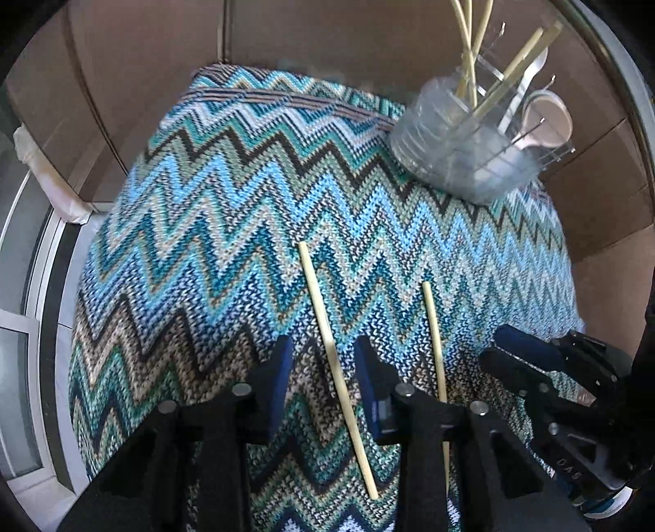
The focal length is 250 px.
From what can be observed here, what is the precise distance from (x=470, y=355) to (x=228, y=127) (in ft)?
0.93

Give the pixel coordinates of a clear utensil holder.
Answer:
[463,156]

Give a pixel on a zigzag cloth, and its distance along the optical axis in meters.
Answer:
(213, 213), 0.157 meters

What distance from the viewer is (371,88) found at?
24.6 cm

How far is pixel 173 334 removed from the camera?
0.429 ft

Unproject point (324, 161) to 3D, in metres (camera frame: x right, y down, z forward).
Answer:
(0.000, -0.094, 0.192)

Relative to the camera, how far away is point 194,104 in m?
0.18

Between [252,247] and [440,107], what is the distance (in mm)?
170

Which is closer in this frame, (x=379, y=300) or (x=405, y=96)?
(x=379, y=300)

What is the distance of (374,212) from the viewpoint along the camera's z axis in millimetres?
188

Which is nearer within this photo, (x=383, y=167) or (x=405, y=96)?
(x=383, y=167)

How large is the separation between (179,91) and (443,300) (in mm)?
406

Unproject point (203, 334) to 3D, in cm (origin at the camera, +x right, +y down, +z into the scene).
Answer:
(-7.3, 3.6, 13.6)

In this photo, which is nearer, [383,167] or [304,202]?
[304,202]

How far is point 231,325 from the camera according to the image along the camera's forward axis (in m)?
0.14

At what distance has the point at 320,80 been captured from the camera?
0.763 feet

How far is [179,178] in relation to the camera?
0.517ft

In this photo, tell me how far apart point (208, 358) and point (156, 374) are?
0.04 m

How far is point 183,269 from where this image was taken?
0.14 m
